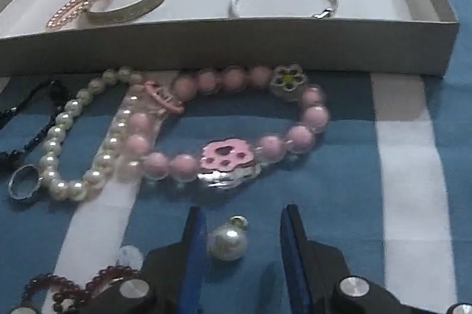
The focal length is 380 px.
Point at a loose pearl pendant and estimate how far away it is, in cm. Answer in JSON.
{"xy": [227, 242], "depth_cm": 12.9}
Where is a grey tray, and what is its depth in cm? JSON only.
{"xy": [208, 47], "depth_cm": 18.8}
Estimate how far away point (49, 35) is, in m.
0.192
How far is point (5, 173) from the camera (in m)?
0.172
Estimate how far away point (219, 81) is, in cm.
18.6
